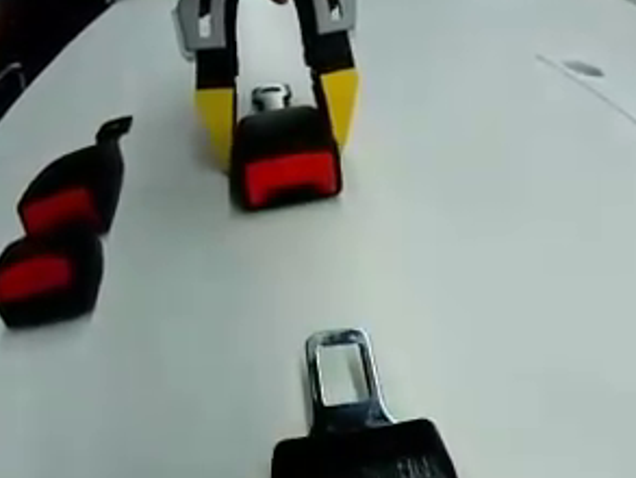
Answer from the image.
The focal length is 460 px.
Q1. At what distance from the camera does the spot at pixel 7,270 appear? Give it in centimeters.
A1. 17.1 cm.

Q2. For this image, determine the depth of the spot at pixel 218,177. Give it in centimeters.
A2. 25.6 cm.

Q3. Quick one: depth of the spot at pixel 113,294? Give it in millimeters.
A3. 193 mm.

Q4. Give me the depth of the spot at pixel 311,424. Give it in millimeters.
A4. 136 mm.

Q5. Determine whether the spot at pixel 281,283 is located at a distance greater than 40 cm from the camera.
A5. No.

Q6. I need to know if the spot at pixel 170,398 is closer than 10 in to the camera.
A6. Yes.

